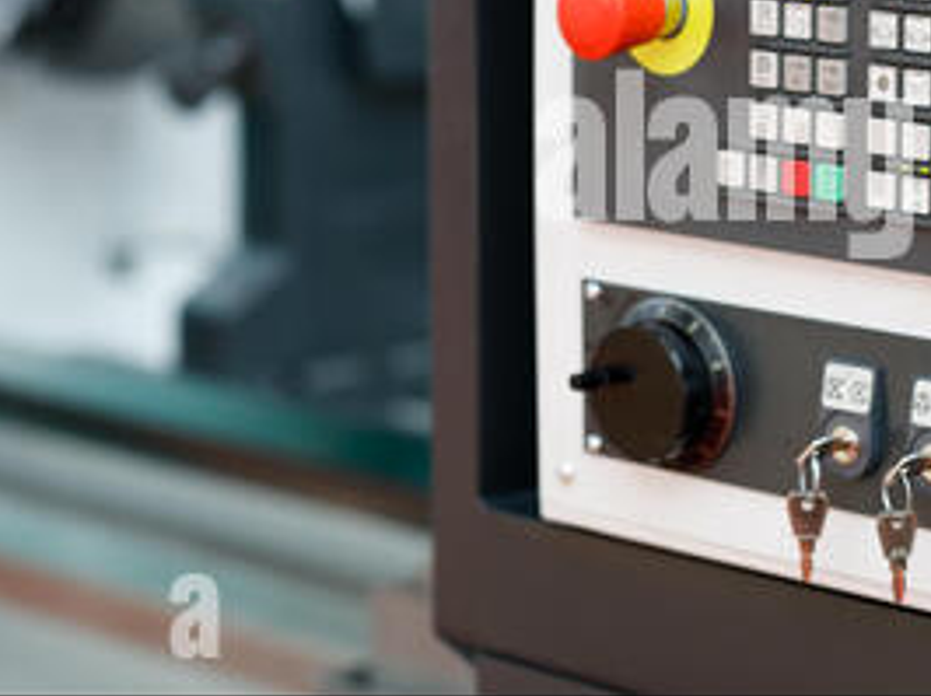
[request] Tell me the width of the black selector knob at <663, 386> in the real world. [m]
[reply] 0.07 meters.
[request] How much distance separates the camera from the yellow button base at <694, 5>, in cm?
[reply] 171 centimeters.
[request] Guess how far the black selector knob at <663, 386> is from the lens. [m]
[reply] 1.72 meters.
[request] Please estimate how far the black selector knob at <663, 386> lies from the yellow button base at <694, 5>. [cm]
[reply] 16 centimeters.
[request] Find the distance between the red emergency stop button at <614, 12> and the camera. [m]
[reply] 1.68 meters.
